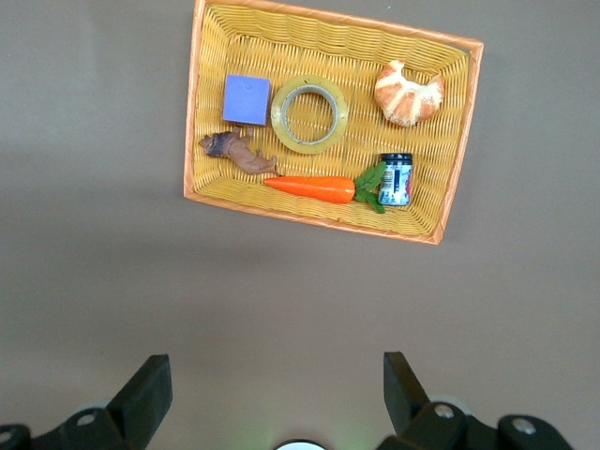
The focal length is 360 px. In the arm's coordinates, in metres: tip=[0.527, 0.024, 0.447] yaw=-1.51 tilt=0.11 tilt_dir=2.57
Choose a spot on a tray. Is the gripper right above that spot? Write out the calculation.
Tray: at (192, 112)
Going straight down, the gripper lands at: (309, 213)
Error right in the picture ~ -0.162 m
Error up in the picture ~ 0.146 m
Picture right, in the arm's axes = (cos(yaw), sin(yaw)) = (cos(-1.51), sin(-1.51)) = (0.061, -0.998)
Picture up, in the arm's axes = (-sin(yaw), cos(yaw)) = (0.998, 0.061)
Move = error right * picture right + error up * picture up = -0.162 * (0.061, -0.998) + 0.146 * (0.998, 0.061) = (0.136, 0.171) m
Target = tip + move = (0.527, 0.024) + (0.136, 0.171) = (0.663, 0.195) m
Distance to move = sqrt(0.136**2 + 0.171**2) = 0.218 m
Lined up (within 0.02 m)? 0.218 >= 0.02, so no
